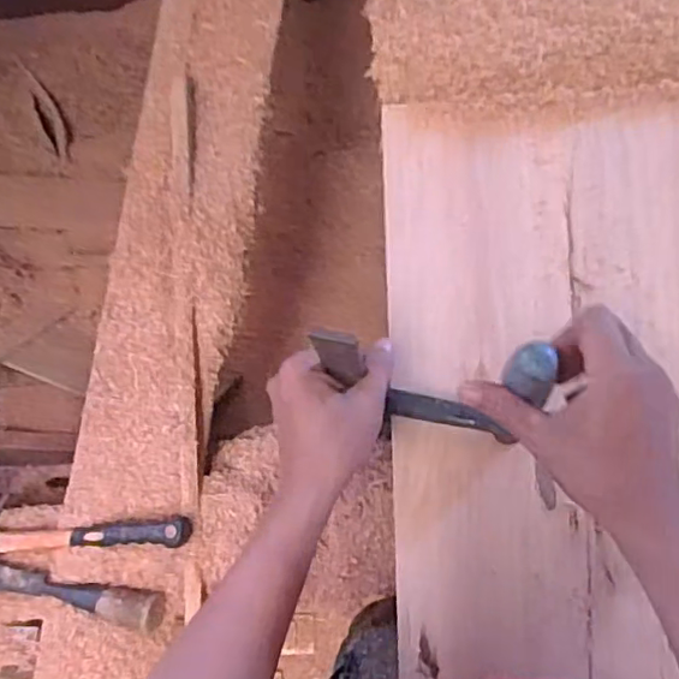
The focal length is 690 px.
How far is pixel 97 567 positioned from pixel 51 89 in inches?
54.42

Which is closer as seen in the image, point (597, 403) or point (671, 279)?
point (597, 403)

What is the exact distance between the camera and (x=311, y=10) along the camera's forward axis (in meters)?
1.482

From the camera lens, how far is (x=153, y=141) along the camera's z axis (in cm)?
88.3

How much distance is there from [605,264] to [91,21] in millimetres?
1661

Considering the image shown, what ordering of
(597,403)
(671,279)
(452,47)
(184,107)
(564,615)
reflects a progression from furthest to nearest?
(184,107)
(452,47)
(671,279)
(564,615)
(597,403)

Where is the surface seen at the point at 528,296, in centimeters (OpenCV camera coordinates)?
(16.9, -3.5, 60.6)

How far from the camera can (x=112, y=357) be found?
32.38 inches

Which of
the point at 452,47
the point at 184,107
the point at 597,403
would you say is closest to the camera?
the point at 597,403

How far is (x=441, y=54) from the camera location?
2.193 feet

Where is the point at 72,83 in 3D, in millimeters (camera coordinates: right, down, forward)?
(-627, -596, 1823)

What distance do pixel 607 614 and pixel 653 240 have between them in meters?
0.325

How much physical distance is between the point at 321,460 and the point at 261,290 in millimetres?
865

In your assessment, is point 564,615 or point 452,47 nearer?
point 564,615

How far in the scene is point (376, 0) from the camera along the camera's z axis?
71.8cm

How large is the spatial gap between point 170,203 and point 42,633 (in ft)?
1.667

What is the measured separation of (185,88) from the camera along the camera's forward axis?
2.922 ft

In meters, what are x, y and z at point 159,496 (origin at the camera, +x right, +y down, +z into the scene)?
(-0.195, 0.178, 0.768)

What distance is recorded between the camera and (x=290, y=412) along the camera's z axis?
477 mm

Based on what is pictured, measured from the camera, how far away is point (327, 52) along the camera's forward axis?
1514mm

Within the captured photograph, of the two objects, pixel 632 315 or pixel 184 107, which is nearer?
pixel 632 315

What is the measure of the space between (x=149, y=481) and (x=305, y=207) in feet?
2.644

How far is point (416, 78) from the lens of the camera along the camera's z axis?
680mm
